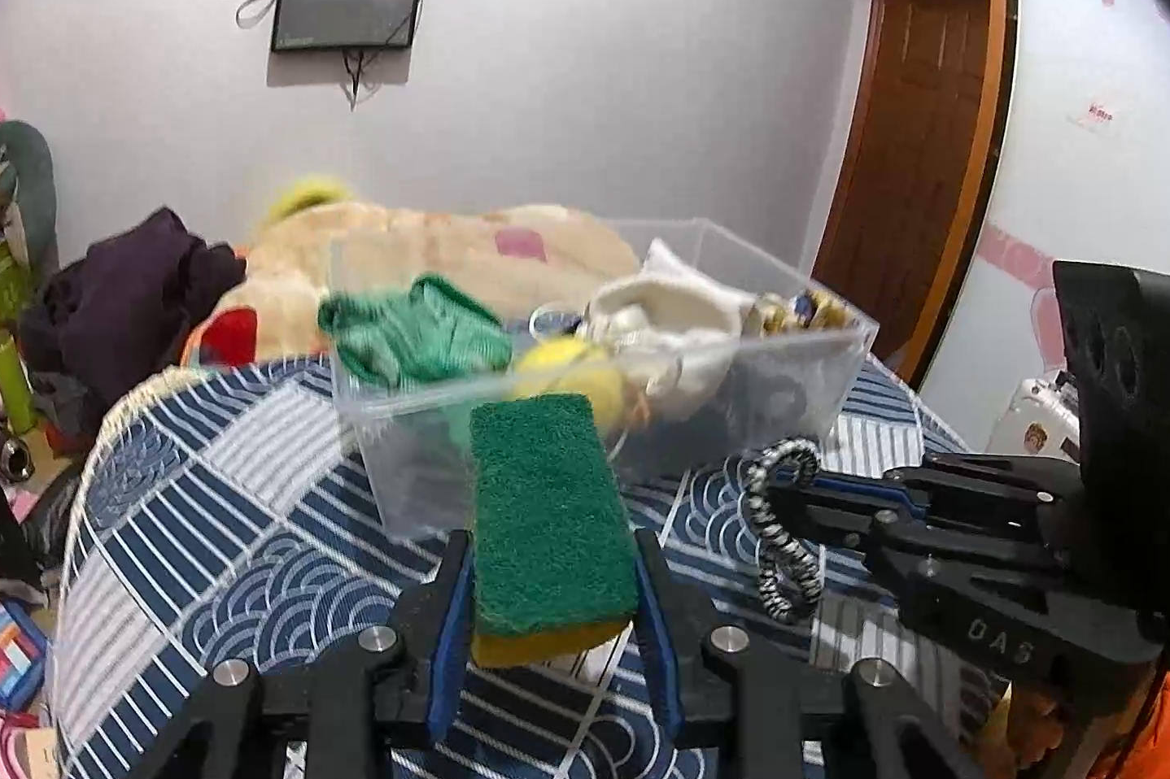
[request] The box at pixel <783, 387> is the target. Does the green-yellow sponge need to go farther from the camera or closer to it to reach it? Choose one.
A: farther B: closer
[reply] A
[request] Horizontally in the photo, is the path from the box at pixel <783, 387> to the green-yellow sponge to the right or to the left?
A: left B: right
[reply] A
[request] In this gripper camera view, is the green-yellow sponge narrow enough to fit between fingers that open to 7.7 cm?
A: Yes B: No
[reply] A
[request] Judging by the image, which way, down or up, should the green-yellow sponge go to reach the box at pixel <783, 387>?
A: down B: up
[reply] B
